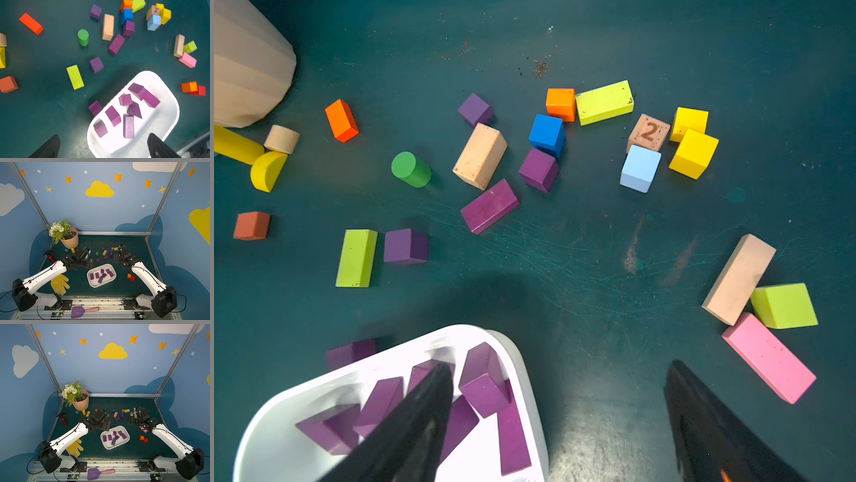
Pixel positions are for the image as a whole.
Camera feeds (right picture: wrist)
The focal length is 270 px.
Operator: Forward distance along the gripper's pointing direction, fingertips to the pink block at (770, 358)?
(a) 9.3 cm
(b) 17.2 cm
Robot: (a) 9.3 cm
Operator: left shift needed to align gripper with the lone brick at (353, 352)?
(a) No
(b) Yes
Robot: (b) Yes
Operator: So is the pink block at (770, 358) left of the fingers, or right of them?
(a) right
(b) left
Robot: (a) right
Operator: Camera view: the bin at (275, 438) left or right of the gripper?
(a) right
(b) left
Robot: (b) left
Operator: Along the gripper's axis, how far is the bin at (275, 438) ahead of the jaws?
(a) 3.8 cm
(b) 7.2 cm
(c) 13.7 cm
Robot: (b) 7.2 cm
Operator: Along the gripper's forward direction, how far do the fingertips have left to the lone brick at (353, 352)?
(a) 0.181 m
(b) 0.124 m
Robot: (b) 0.124 m
